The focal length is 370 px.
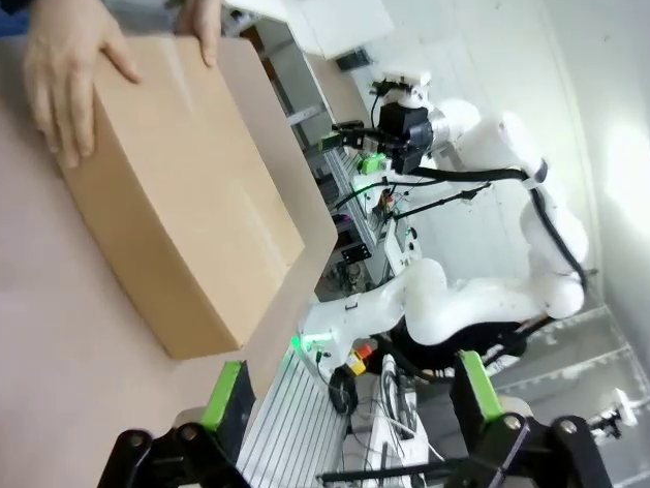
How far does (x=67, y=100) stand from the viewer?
0.26 m

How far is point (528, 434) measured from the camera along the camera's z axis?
0.278 feet

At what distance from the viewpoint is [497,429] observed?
0.09 metres

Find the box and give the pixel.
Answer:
(181, 203)

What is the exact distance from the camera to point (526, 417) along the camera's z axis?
3.54 inches

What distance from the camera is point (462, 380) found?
0.12 m

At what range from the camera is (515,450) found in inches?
3.04

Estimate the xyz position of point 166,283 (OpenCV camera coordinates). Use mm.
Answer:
(-164, 41, 365)

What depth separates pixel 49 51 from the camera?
228mm

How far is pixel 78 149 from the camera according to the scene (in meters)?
0.30
